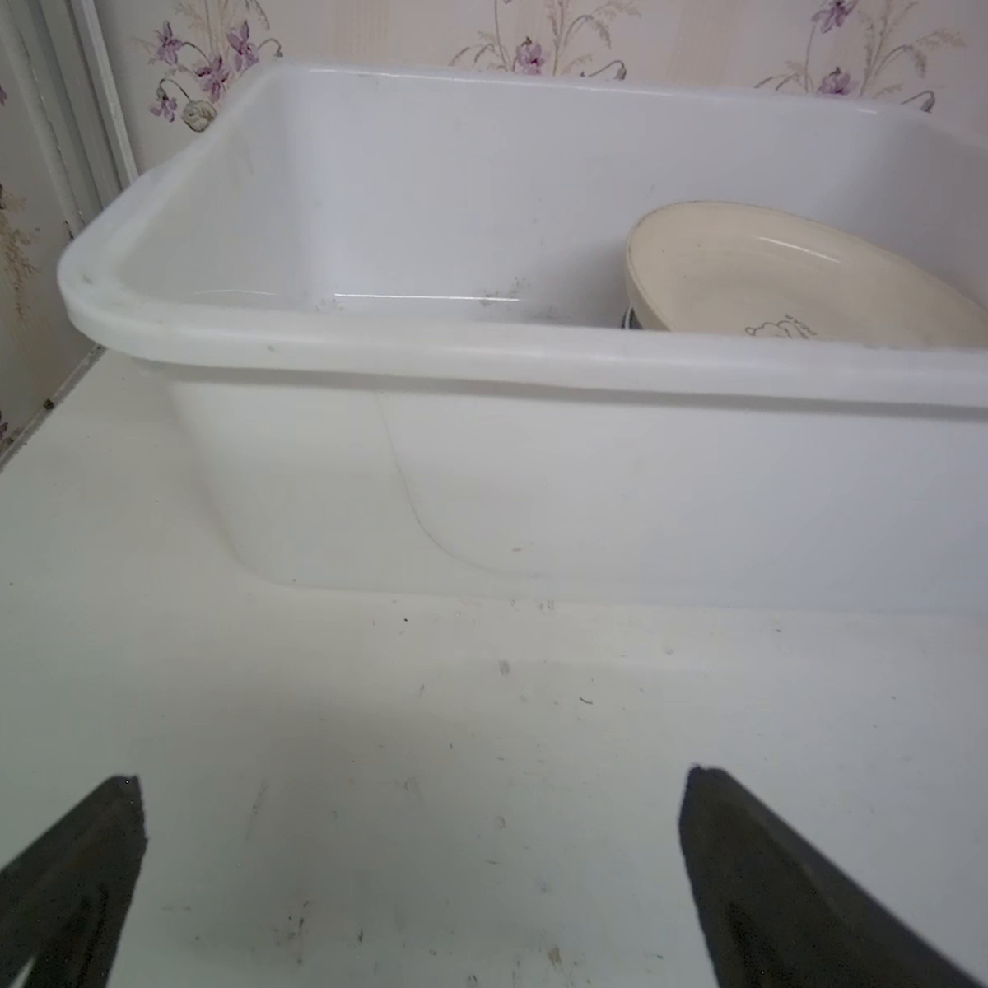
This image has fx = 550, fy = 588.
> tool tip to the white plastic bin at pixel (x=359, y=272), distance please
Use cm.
38.7 cm in a straight line.
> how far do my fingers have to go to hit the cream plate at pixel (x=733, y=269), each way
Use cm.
The fingertips need to go 18.6 cm right, 4.8 cm up and 28.3 cm forward.
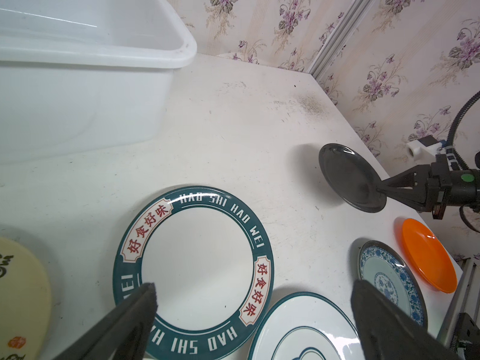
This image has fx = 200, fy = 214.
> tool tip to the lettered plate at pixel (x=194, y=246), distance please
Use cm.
17.3 cm in a straight line.
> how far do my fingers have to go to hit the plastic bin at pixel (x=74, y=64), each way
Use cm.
The fingertips need to go 14.1 cm left, 9.1 cm up and 11.5 cm forward.
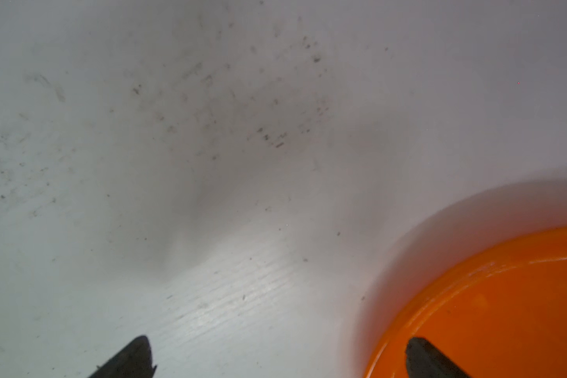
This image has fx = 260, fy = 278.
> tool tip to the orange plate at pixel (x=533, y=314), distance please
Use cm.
11.0 cm in a straight line.
